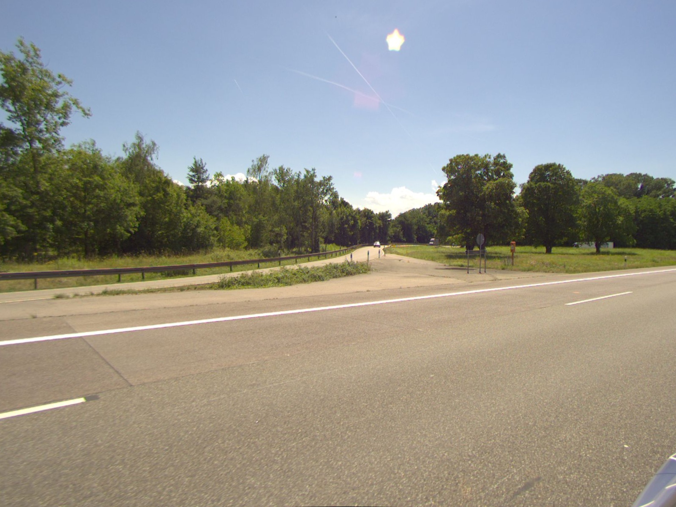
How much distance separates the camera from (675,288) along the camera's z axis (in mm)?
15668

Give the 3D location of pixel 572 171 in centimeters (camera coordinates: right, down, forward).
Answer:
(4468, -1501, 7886)

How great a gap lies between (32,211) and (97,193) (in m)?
4.93

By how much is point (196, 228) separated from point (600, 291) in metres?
37.1

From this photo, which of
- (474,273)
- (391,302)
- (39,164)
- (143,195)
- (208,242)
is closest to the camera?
(391,302)

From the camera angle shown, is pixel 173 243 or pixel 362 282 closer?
pixel 362 282

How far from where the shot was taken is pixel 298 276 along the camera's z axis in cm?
1990

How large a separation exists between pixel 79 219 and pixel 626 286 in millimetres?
35196

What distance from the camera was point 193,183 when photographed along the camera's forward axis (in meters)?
54.1

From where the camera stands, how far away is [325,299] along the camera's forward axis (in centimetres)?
1276

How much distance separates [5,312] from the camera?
10.1 meters

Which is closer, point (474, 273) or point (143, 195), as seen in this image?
point (474, 273)

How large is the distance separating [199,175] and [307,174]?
15339 mm

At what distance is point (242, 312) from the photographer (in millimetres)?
10117

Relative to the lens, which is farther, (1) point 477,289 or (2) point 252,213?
(2) point 252,213

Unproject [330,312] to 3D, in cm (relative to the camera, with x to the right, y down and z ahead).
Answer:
(-18, 137, 1005)

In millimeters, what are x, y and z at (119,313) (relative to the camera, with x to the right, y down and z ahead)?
(-5170, 1357, 10050)

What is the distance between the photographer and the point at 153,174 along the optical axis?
130 ft

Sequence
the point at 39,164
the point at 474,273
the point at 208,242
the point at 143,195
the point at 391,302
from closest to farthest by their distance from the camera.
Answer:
the point at 391,302 < the point at 474,273 < the point at 39,164 < the point at 143,195 < the point at 208,242

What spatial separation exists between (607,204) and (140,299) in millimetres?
83991

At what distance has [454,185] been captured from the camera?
162 feet

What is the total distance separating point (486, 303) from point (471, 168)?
41.2 m

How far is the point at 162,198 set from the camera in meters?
40.9
